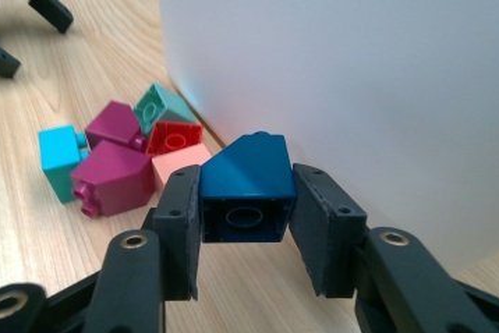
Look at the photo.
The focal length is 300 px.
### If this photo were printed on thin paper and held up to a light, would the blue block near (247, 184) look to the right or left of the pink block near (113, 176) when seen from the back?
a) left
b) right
a) left

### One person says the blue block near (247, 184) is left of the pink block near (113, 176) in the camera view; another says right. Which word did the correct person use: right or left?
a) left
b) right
b) right

